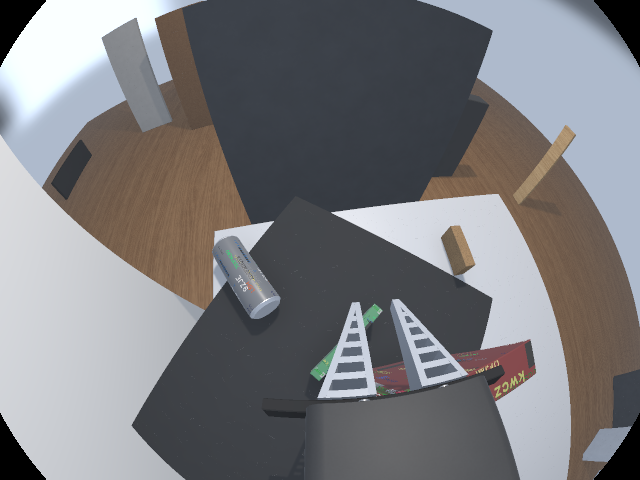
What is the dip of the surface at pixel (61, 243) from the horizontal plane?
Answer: 90°
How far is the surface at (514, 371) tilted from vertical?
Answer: 90°
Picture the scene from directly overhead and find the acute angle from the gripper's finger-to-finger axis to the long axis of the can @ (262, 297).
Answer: 52°
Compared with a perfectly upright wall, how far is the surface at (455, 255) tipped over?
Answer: 1°
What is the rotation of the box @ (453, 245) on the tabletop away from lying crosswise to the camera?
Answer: 84°
